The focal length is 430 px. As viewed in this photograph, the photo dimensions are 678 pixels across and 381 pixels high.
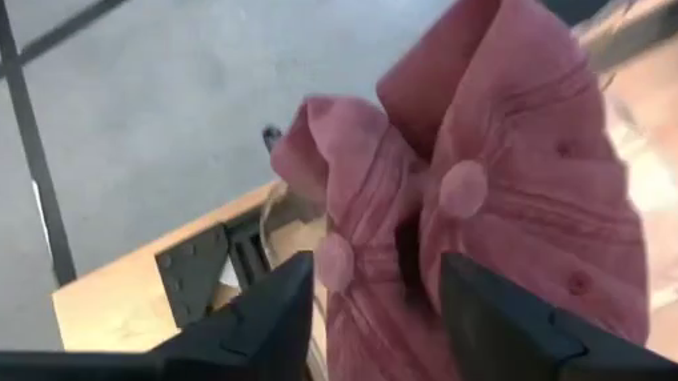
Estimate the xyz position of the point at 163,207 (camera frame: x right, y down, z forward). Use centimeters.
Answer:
(-53.0, 5.0, 129.6)

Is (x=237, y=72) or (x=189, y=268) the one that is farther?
(x=237, y=72)

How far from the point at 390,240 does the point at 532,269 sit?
0.133 feet

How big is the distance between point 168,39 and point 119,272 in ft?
4.158

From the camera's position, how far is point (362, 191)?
121mm

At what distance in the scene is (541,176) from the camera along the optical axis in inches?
4.80

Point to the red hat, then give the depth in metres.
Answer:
[493,233], 0.117 metres

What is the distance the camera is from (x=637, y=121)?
0.289 metres

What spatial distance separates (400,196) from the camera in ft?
0.398

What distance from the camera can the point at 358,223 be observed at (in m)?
0.119

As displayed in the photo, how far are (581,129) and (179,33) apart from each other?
1.509 metres

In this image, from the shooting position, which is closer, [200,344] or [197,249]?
[200,344]

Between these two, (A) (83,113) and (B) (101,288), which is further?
(A) (83,113)

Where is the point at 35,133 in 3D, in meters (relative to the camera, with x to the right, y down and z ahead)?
(-1.050, -0.196, 1.478)

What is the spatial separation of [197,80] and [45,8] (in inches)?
29.50

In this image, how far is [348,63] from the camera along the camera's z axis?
4.126 feet

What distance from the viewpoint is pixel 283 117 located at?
1268 millimetres

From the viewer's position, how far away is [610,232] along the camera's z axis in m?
0.123
